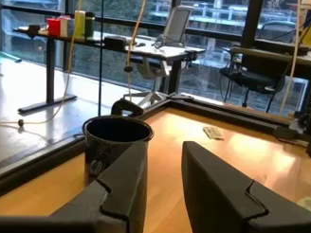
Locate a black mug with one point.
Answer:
(117,142)

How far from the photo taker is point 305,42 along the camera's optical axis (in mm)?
1240

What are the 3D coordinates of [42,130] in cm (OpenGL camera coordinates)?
(-94.6, -11.4, -249.7)

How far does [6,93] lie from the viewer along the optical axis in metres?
3.158

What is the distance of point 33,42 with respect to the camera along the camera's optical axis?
3897 millimetres

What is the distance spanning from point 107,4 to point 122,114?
119.96 inches

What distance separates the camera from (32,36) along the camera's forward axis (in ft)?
7.812

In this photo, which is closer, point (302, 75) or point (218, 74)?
point (302, 75)

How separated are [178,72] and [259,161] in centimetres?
185.5

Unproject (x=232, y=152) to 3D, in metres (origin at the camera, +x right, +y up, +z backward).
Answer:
(0.154, -0.071, -0.638)

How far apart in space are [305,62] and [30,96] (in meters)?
2.811

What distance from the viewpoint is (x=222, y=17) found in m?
3.076

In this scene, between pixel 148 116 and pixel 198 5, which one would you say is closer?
pixel 148 116

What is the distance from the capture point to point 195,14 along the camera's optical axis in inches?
124.54

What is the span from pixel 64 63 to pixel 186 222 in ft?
11.161

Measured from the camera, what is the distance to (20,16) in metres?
3.861

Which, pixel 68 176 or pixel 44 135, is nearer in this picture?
pixel 68 176

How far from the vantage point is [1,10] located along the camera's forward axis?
155.41 inches
